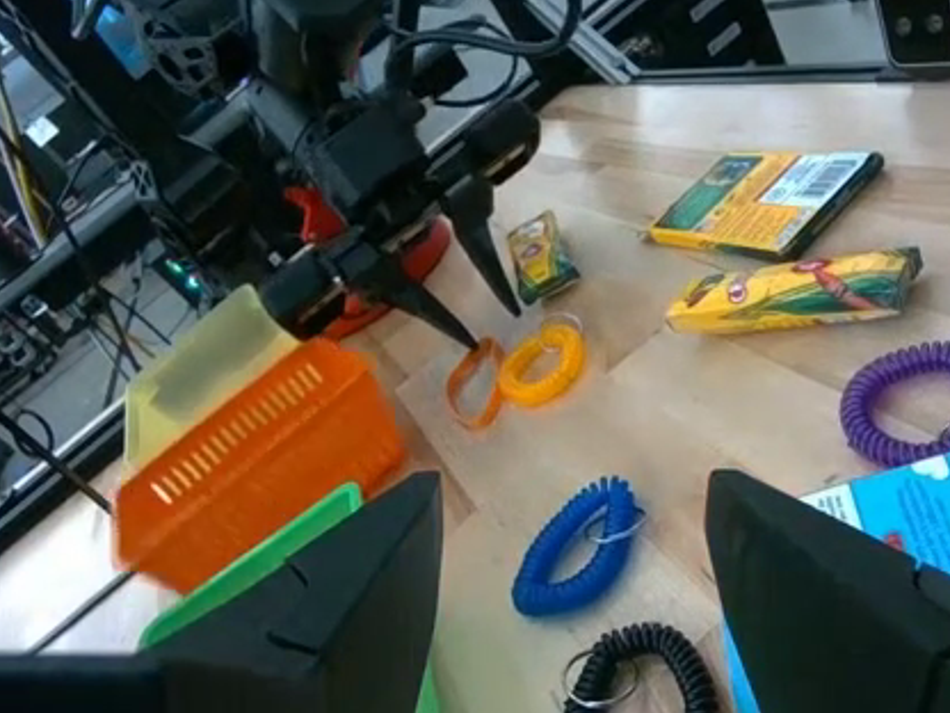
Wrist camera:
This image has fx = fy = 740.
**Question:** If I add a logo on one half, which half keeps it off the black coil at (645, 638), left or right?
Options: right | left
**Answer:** left

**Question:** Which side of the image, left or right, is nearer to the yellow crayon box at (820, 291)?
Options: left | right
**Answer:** right

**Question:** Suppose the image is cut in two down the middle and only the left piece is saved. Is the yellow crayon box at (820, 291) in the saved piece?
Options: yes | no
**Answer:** no

